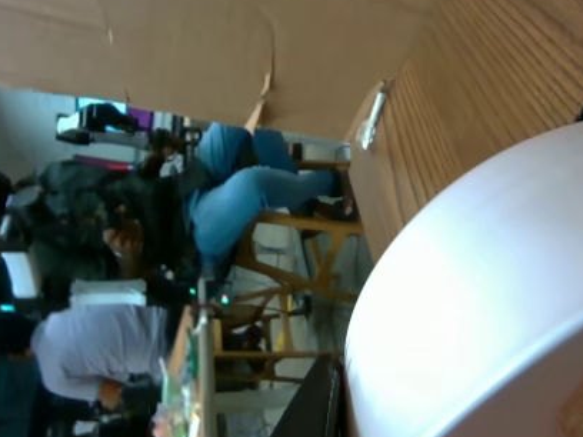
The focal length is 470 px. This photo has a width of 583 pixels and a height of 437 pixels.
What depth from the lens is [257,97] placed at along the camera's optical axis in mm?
416

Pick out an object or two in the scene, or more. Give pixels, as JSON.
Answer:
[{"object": "white bowl", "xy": [537, 270]}]

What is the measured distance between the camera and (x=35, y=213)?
4.577ft

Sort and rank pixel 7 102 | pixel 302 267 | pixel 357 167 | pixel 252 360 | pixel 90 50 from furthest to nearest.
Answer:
pixel 7 102
pixel 252 360
pixel 302 267
pixel 357 167
pixel 90 50

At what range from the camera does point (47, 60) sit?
1.207 ft

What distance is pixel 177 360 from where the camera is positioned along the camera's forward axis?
1.524 m

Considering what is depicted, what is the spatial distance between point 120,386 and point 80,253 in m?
0.774

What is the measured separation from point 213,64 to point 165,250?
1188 mm

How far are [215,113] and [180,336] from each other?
123.6 cm

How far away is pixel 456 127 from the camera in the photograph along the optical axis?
0.325 m

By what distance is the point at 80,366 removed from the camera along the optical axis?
72.97 inches

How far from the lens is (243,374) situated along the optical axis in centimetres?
239.9

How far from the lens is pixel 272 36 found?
37.3 centimetres

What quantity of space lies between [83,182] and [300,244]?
1037mm

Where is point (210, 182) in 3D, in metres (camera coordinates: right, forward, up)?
(-0.265, 1.611, 0.123)

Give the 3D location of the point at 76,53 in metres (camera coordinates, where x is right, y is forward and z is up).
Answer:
(-0.158, 0.366, 0.123)

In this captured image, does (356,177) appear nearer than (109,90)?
No

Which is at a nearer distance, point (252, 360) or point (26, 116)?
point (252, 360)
